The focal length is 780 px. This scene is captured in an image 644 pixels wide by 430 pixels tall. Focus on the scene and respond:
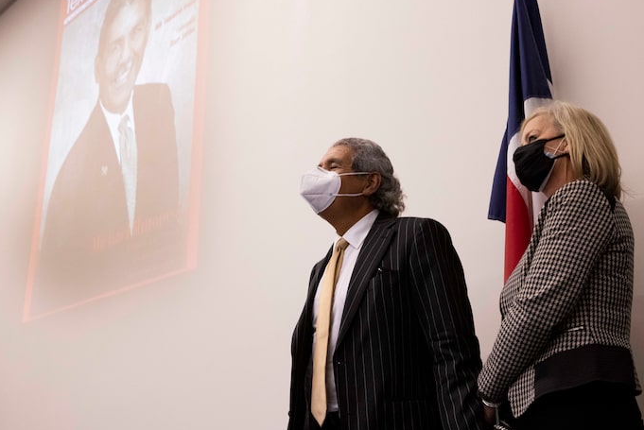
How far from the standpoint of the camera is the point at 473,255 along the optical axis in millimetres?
2458

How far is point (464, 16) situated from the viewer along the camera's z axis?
9.06 ft

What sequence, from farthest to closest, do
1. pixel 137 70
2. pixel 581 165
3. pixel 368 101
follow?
pixel 137 70 > pixel 368 101 > pixel 581 165

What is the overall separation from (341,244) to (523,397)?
2.48 ft

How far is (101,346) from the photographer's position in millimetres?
3828

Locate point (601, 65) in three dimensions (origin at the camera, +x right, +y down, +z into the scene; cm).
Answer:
(83, -44, 228)

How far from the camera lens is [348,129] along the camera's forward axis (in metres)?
3.07

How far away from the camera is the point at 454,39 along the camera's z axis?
276 cm

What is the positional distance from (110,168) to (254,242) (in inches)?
54.4

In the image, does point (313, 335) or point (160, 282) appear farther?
point (160, 282)

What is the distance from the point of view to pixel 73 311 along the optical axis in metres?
4.14

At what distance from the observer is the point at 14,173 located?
5326 millimetres

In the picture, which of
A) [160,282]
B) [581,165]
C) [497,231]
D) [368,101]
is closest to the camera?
[581,165]

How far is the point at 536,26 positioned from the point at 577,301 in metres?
1.19

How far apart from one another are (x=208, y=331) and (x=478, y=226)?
4.47ft

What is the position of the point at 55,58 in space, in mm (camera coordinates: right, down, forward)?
(-1781, -1049, 5249)

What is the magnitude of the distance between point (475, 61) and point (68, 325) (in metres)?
2.62

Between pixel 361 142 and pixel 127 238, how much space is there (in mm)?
2029

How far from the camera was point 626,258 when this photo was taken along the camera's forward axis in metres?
1.57

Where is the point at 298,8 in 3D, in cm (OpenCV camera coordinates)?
(-11, -94, 354)

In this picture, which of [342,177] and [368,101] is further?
[368,101]

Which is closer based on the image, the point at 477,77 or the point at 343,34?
the point at 477,77

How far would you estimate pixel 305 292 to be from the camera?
116 inches
